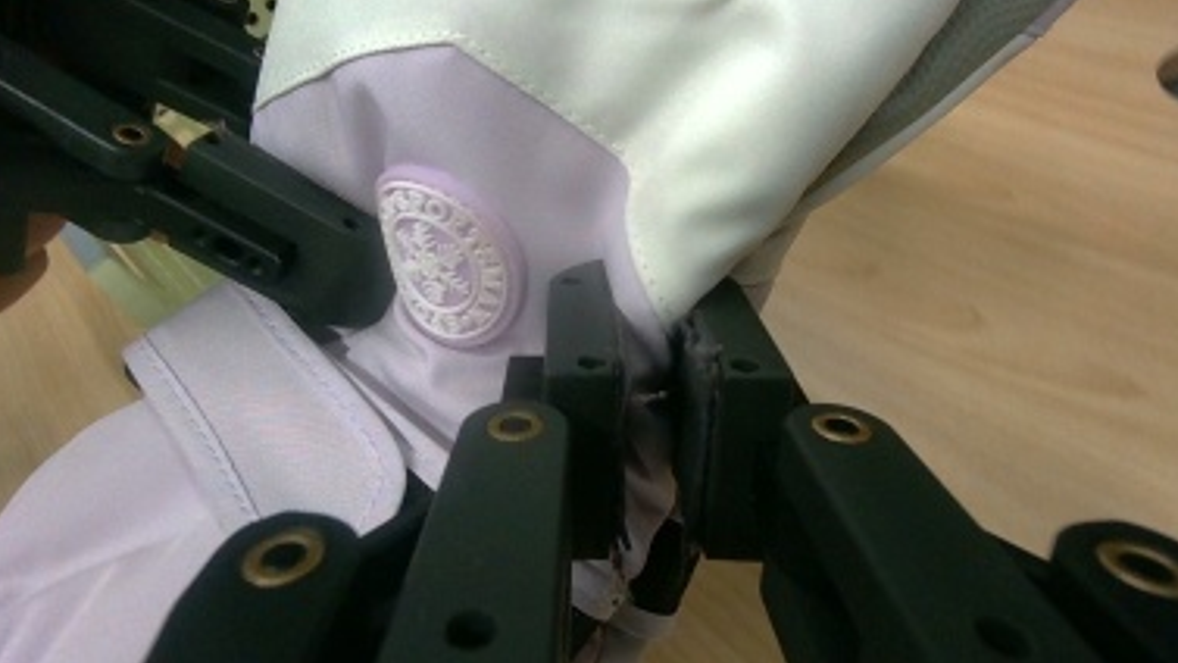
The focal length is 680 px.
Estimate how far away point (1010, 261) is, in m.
0.26
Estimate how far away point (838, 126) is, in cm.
8.0
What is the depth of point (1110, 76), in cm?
30.4
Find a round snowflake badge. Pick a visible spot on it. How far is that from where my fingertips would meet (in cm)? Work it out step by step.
Where the fingertips would meet: at (624, 329), depth ≈ 11.2 cm
Round snowflake badge: at (448, 245), depth ≈ 9.5 cm
Forward = object depth - fingertip depth = 9.5 - 11.2 = -1.7 cm
Right of the fingertips ≈ -2.6 cm
Down from the fingertips ≈ -1.3 cm
Straight-line distance = √(forward² + right² + down²) = √((-1.7)² + (-2.6)² + (-1.3)²) = 3.4 cm
